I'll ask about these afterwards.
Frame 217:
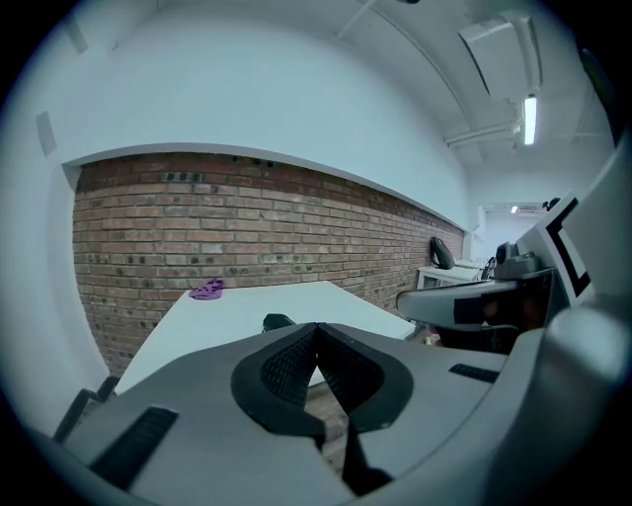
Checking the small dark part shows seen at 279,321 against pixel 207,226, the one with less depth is the small dark part shows seen at 279,321.
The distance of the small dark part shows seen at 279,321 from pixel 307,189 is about 73.8 cm.
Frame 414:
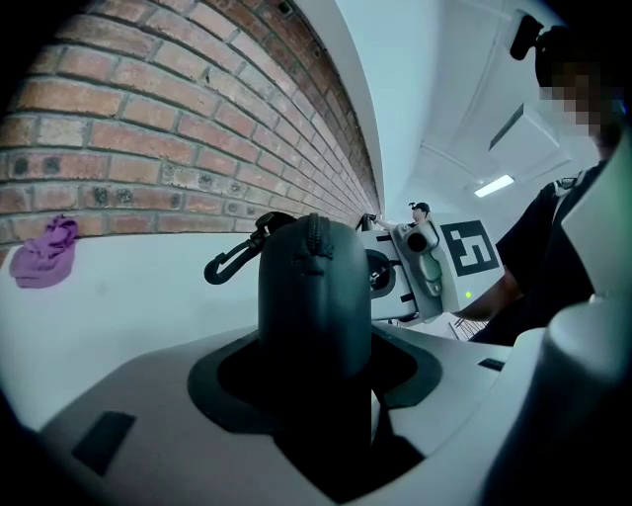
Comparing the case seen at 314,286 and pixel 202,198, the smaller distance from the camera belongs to the case seen at 314,286.
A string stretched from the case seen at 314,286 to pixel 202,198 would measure 42.5 cm.
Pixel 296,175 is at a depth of 56.7 cm.
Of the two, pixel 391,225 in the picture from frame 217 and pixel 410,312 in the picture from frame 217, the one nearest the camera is pixel 410,312 in the picture from frame 217.
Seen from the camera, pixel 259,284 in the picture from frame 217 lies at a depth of 77.4 cm.
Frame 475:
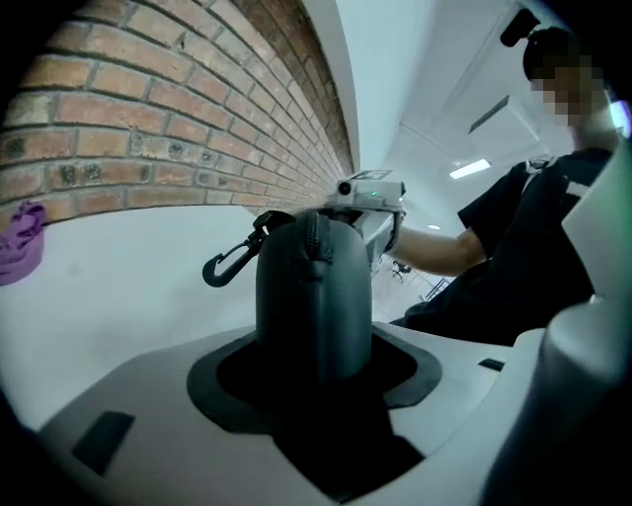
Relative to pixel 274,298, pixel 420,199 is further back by 342.4 cm.
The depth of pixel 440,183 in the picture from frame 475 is 283.3 cm.
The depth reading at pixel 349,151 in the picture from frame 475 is 126.6 cm.
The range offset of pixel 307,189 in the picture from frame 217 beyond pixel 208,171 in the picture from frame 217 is 25.0 cm.
